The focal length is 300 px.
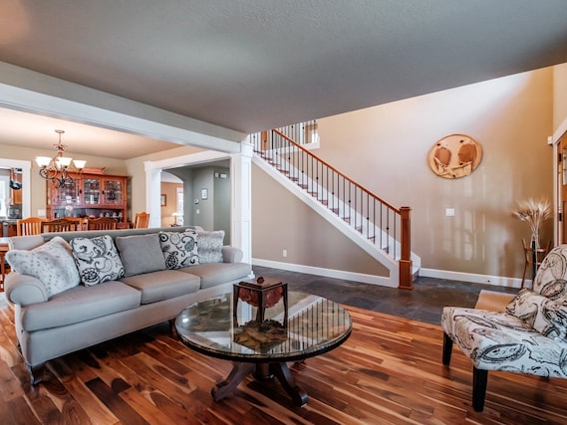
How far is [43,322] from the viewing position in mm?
1954

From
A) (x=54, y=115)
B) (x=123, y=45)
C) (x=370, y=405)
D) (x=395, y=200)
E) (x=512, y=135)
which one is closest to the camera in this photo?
(x=370, y=405)

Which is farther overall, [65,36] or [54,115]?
[54,115]

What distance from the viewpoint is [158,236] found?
329cm

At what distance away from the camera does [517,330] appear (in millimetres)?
1790

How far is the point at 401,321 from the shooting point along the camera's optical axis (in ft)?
10.1

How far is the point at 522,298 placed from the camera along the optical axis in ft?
6.96

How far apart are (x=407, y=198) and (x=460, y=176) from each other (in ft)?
2.86

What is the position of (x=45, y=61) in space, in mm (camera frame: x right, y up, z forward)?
(-1963, 1248, 2357)

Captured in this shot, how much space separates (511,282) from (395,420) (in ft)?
13.1

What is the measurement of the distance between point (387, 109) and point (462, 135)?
1336mm

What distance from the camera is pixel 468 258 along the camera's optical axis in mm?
4821

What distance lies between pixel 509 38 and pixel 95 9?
9.07 ft

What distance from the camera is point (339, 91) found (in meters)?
3.07

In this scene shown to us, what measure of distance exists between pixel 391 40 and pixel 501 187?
11.8 feet

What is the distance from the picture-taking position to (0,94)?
7.71ft

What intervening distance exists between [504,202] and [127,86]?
5265 mm

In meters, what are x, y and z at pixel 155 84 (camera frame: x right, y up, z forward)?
(-1.24, 1.25, 2.82)

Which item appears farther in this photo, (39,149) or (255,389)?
(39,149)

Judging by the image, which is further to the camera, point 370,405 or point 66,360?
point 66,360

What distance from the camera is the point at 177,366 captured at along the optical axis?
2152mm

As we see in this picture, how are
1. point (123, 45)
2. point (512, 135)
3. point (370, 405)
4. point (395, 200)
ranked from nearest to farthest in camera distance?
point (370, 405)
point (123, 45)
point (512, 135)
point (395, 200)

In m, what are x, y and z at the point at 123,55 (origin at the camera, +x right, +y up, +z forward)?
(-1.27, 1.25, 2.29)
